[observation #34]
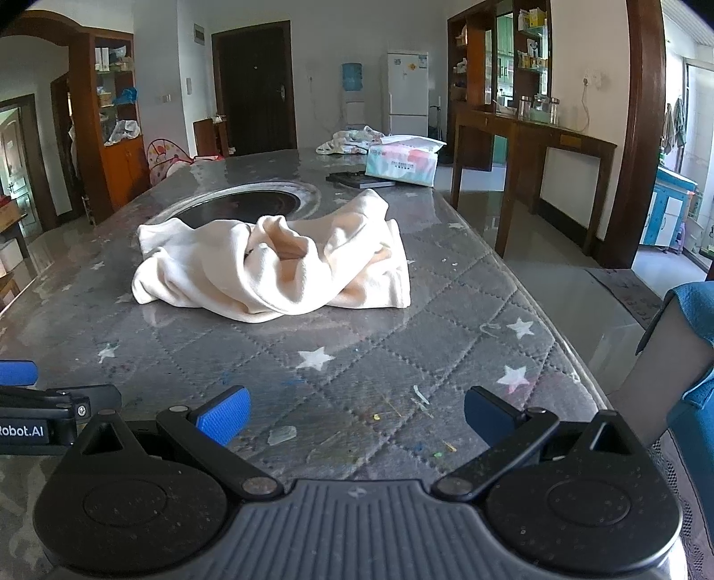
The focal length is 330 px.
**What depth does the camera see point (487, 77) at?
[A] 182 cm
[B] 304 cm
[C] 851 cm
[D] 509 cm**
[B]

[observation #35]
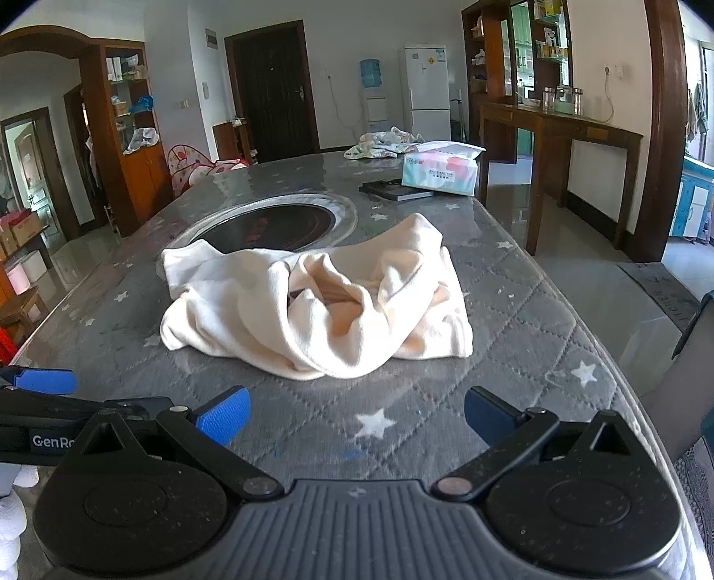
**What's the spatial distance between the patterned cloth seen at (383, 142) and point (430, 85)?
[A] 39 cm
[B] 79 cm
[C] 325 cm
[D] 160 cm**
[C]

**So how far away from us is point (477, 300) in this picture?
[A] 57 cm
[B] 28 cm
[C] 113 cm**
[B]

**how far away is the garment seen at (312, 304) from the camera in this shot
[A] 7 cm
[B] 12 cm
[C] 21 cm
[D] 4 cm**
[C]

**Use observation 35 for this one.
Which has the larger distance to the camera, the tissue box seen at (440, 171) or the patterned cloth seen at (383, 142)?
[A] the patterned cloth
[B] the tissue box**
[A]

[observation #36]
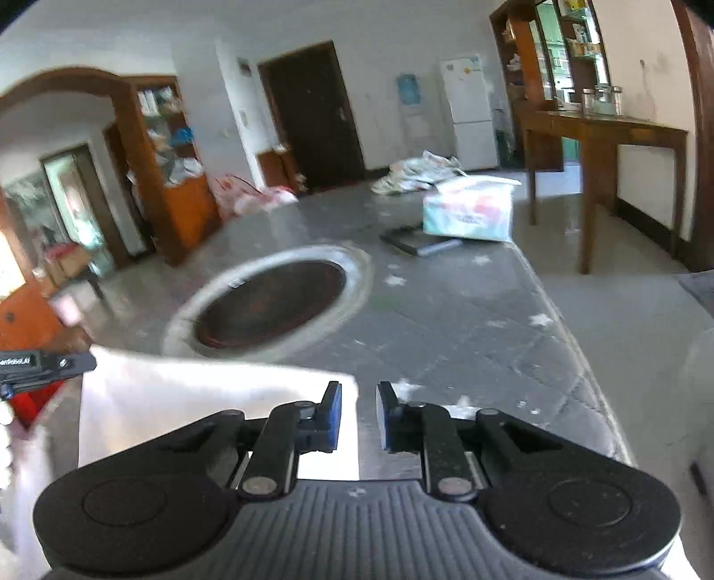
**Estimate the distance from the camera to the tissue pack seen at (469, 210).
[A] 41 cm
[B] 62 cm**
[A]

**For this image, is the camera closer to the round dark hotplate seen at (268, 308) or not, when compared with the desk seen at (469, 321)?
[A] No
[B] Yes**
[A]

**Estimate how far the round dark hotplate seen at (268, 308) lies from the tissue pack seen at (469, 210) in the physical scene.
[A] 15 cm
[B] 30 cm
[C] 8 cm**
[B]

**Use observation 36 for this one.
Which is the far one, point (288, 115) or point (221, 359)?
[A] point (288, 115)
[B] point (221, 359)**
[A]

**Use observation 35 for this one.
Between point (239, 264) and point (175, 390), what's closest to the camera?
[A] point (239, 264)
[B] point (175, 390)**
[B]

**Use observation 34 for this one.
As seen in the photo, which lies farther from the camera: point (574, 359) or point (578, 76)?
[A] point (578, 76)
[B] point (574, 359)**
[A]

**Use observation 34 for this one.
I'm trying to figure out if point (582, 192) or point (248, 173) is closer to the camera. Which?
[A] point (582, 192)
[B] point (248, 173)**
[B]

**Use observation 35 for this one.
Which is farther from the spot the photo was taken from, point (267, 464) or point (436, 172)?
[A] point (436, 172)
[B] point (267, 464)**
[A]

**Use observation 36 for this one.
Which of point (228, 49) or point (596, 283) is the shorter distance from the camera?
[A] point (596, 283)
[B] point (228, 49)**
[A]

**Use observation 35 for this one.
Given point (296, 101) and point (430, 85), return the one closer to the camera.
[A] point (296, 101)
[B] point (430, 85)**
[B]

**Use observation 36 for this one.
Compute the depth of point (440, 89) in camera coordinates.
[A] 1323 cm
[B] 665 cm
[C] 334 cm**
[C]

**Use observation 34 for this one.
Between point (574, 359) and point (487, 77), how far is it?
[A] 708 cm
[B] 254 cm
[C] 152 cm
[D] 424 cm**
[D]

